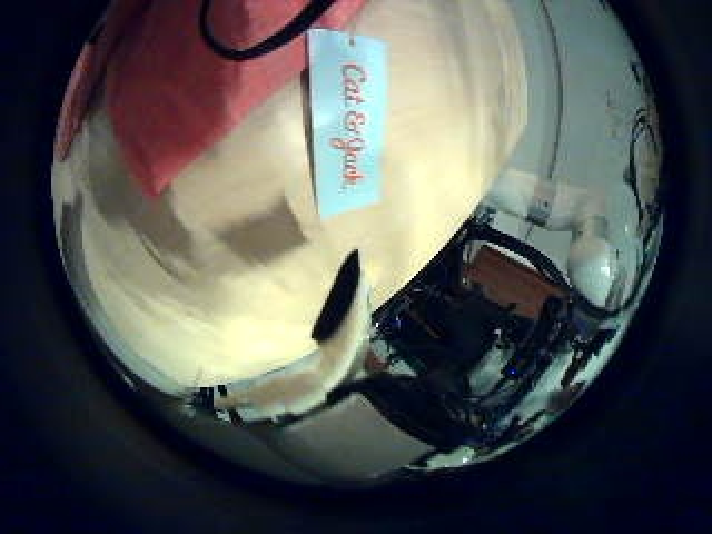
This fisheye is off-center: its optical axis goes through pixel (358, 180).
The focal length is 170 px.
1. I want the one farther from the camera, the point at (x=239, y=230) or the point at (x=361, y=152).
The point at (x=361, y=152) is further.
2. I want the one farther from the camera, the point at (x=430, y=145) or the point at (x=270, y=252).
The point at (x=430, y=145) is further.
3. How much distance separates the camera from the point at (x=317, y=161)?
76 mm or so.
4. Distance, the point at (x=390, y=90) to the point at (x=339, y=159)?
About 48 mm, straight-line.
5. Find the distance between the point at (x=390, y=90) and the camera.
Roughly 86 mm.
